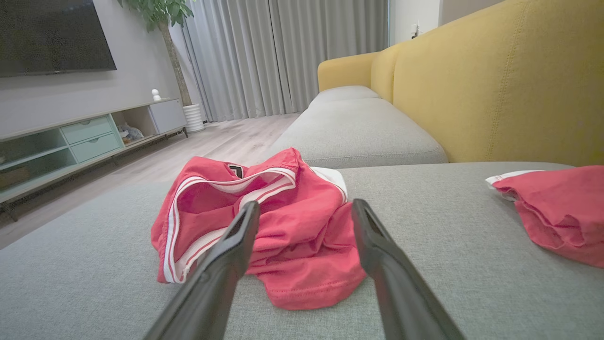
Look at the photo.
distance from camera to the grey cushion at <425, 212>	29.0 centimetres
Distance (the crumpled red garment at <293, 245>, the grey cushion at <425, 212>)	17.7 centimetres
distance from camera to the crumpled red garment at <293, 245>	22.6 centimetres
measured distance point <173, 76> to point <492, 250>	397.1 centimetres
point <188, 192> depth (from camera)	23.3 centimetres
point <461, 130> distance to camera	62.2 centimetres
